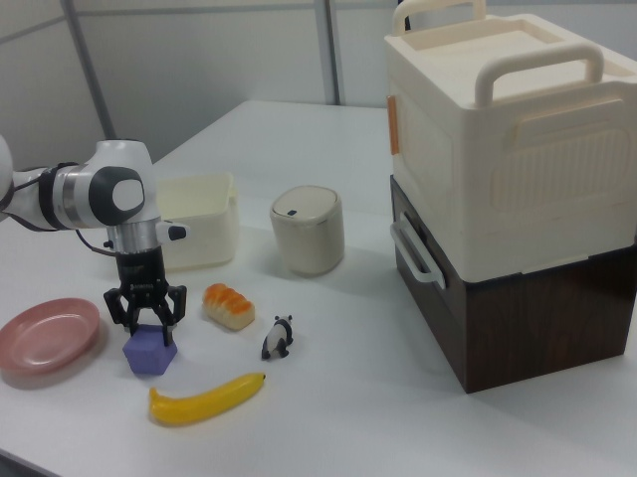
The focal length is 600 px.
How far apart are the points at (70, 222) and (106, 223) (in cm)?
5.4
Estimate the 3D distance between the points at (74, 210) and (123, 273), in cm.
16.0
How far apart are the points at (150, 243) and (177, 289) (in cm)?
9.1
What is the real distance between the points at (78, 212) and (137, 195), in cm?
9.3
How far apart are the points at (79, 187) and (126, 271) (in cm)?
18.2
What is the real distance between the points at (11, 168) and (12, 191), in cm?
17.1
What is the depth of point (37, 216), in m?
0.89
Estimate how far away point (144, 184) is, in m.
0.97
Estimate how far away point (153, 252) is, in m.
1.00
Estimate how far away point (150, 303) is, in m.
1.02
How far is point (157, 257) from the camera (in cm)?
100.8
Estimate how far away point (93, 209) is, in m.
0.86
